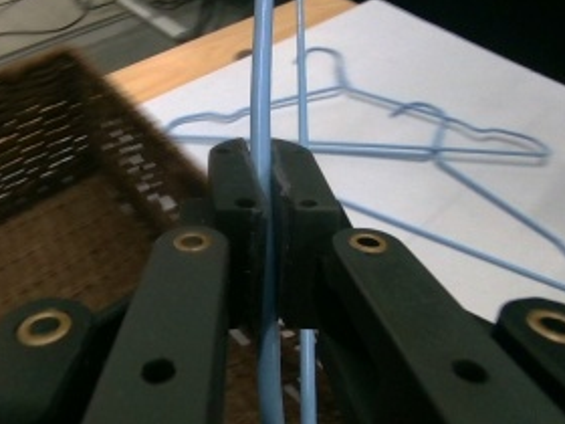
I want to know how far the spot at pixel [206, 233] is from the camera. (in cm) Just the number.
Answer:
8.1
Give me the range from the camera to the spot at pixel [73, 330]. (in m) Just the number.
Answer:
0.059
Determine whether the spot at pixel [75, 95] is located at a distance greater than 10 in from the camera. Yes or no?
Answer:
yes
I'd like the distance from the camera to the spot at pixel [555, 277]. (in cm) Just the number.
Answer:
39.6
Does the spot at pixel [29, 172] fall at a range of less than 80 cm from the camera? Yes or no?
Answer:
yes
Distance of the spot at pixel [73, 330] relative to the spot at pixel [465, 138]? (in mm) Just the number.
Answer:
509
